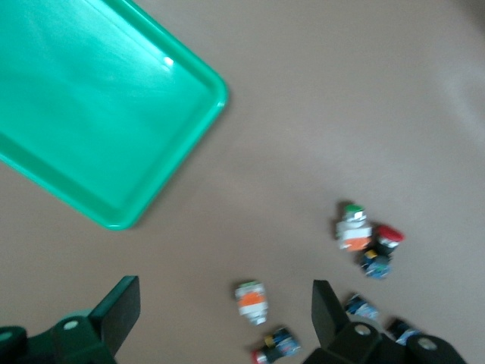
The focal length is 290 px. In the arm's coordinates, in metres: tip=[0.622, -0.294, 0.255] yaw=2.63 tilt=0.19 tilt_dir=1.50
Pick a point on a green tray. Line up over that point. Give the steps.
Green tray: at (98, 98)
Going straight down, the gripper lands at: (222, 183)
Gap right in the image ≈ -0.152 m
Gap up in the image ≈ 0.119 m
Image right, in the arm's axes = (cos(yaw), sin(yaw)) = (cos(2.63), sin(2.63)) = (-0.872, 0.490)
Image up, in the arm's axes = (-sin(yaw), cos(yaw)) = (-0.490, -0.872)
Move = gap right * image right + gap up * image up = -0.152 * (-0.872, 0.490) + 0.119 * (-0.490, -0.872) = (0.074, -0.178) m
Goal = tip + move = (0.622, -0.294) + (0.074, -0.178) = (0.696, -0.472) m
Length of the move = sqrt(0.074^2 + (-0.178)^2) = 0.193 m
Lined up already (within 0.02 m)? 0.193 >= 0.02, so no
